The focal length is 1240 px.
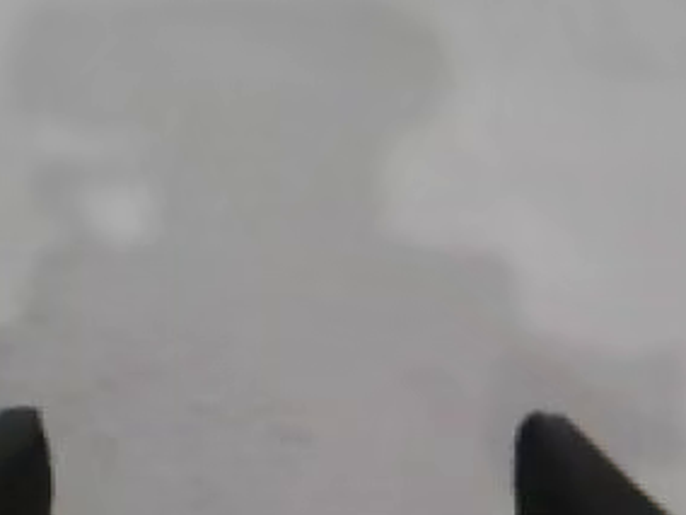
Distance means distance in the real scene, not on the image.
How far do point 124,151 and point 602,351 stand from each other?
0.355 ft

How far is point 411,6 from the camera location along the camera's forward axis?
25.8 centimetres

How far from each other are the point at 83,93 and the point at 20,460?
156mm

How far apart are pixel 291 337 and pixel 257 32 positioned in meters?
0.064

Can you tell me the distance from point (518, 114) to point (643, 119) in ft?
0.087

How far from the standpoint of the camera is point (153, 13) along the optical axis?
254 mm

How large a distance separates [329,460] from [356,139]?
6.7 cm

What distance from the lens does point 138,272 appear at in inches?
10.05

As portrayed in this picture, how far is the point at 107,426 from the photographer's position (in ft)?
0.839

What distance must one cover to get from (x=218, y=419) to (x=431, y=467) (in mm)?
45

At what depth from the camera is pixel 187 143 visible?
0.837 ft

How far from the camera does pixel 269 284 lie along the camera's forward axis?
257mm

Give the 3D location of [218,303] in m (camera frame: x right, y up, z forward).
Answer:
(-0.026, -0.010, 0.257)

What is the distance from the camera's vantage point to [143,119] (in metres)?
0.254

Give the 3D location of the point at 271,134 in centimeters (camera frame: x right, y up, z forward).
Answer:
(-1.5, 2.6, 25.6)

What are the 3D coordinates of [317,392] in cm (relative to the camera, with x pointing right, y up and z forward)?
(-0.5, -2.8, 25.9)

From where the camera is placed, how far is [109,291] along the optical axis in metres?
0.255

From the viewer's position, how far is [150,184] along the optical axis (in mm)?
255
